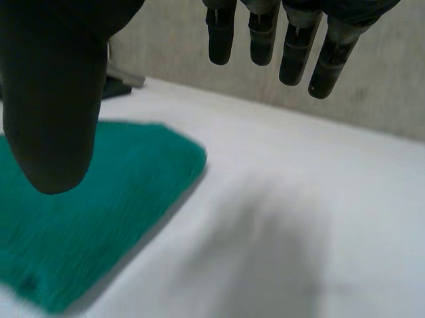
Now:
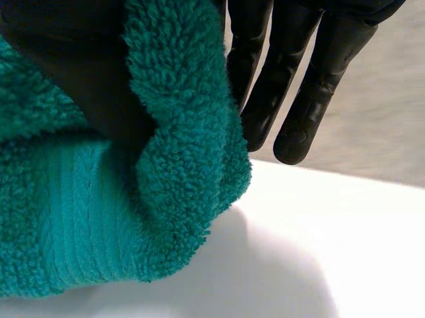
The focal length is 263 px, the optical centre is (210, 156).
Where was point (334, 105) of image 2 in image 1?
out of view
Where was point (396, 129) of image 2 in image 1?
out of view
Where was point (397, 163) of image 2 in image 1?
out of view
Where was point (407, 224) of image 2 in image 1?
out of view
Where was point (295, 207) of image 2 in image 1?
out of view
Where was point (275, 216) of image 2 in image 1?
out of view
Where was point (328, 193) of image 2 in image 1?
out of view
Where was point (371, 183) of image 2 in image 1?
out of view
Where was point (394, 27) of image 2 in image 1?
out of view
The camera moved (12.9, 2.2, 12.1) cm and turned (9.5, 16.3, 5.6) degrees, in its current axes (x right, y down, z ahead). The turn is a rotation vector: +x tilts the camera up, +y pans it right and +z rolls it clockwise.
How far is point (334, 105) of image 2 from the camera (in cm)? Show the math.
Match in image 1: out of view, so can't triangulate
Estimated depth ≈ 48.0 cm
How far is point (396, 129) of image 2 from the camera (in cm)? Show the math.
Match in image 1: out of view, so can't triangulate
Estimated depth ≈ 46.5 cm
